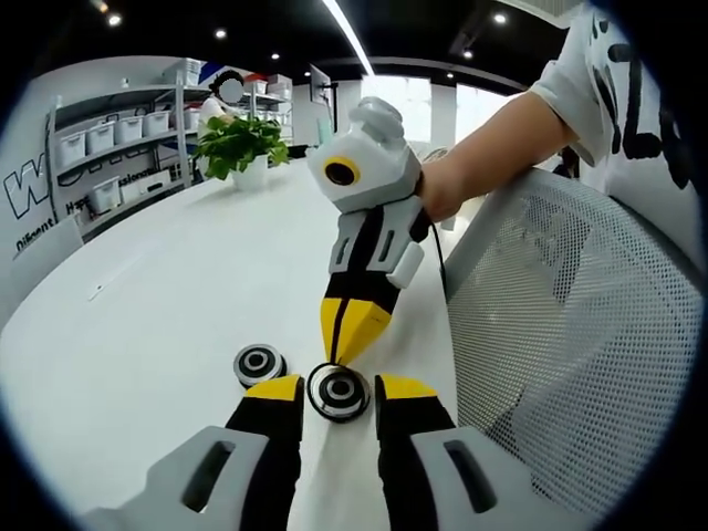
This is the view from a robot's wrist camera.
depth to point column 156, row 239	43.3 cm
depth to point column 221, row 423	13.2 cm
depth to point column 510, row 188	23.9 cm
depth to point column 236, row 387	16.3 cm
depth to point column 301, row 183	83.3 cm
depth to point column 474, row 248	28.9 cm
